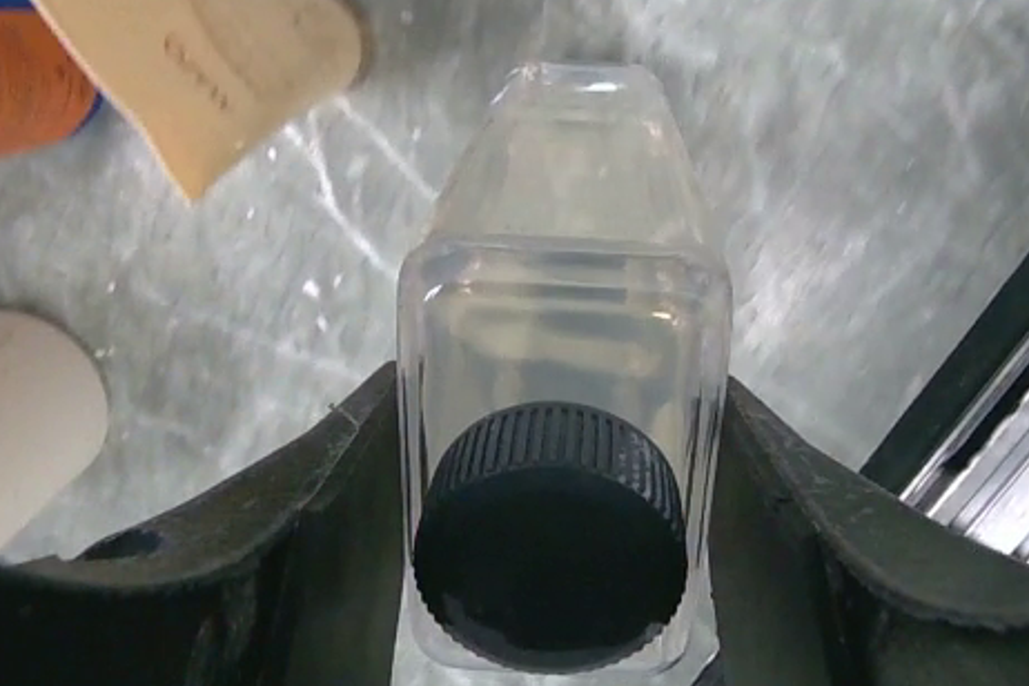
<question>Checking: how far is the black cap from my camera right now (centimetres)?</question>
<answer>Approximately 10.7 cm</answer>
<question>To pick up the black cap, how wide is it across (centimetres)?</question>
<answer>Approximately 3.2 cm</answer>
